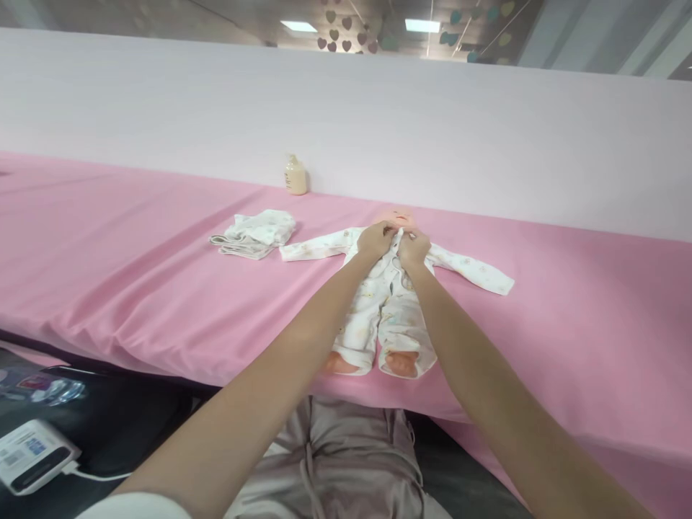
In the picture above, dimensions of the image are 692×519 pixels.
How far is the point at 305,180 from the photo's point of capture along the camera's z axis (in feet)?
2.853

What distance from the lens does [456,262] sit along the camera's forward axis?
46.3cm

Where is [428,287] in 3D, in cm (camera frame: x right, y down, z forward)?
(12.3, 5.5, 32.2)

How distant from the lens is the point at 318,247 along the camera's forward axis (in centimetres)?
51.7

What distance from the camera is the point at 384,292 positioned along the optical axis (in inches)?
15.35

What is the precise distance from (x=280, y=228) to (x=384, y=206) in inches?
17.39

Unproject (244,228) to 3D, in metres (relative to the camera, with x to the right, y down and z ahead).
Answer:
(-0.232, -0.093, 0.548)

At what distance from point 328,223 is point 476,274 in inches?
17.88

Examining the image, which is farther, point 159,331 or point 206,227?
point 206,227

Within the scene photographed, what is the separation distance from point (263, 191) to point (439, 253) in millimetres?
754

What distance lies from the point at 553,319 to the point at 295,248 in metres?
0.548

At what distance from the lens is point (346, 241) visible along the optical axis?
0.515 metres

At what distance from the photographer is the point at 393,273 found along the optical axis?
41.4 cm

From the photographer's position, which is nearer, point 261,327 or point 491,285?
point 261,327

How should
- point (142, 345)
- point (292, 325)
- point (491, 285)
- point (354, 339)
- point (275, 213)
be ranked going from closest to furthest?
1. point (292, 325)
2. point (354, 339)
3. point (142, 345)
4. point (491, 285)
5. point (275, 213)

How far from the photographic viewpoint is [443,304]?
28.7 cm

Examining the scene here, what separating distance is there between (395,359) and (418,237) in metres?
0.270

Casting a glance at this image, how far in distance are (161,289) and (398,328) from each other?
1.382ft

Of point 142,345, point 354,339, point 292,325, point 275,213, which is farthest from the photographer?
point 275,213

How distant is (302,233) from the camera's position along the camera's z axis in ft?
2.093

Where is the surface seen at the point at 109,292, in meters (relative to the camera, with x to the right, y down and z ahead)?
(-0.396, 0.073, 0.418)

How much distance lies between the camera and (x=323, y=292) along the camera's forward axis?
0.294m

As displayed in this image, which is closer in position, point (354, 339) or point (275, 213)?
point (354, 339)
